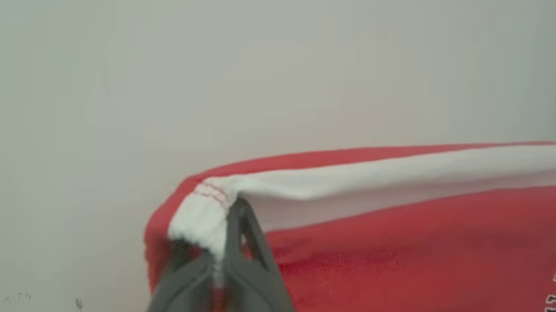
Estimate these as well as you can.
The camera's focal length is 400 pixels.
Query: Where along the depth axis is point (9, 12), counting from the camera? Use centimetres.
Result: 21.5 cm.
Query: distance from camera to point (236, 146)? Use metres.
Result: 0.315 m.
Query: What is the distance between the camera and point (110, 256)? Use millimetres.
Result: 267 mm.
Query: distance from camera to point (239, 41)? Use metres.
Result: 0.303 m.
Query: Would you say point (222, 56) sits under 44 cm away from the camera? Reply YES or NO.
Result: YES.
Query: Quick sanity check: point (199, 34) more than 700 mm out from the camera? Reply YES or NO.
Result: NO.
